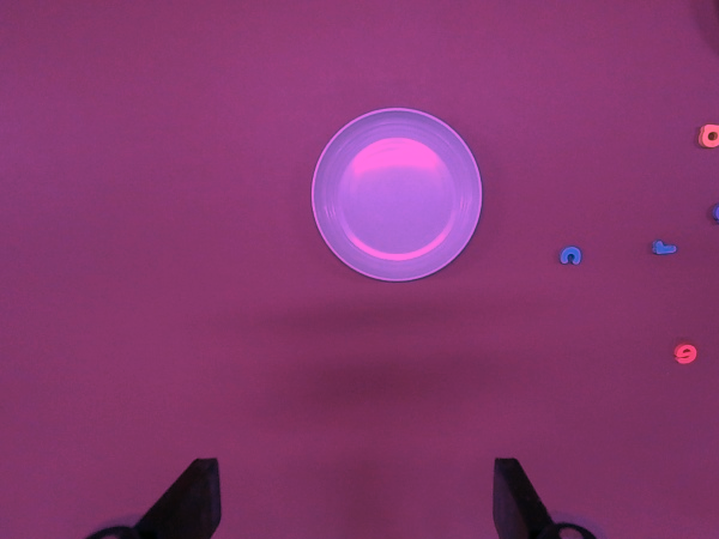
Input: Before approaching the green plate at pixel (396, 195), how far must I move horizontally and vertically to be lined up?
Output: 0.8 inches to the right / 5.6 inches up
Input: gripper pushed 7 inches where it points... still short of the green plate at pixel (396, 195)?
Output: yes
